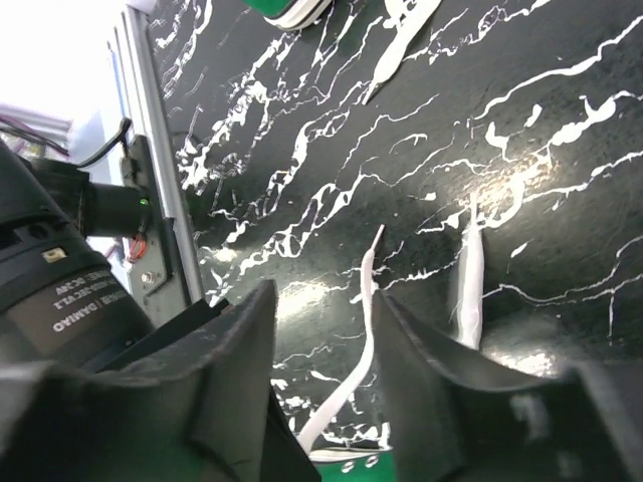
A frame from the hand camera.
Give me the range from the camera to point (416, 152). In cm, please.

24.4 cm

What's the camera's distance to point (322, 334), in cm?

29.4 cm

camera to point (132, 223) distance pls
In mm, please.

456 mm

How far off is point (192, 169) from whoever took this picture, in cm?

42.5 cm

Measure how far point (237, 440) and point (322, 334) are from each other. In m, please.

0.218 m

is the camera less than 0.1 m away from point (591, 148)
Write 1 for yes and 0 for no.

0

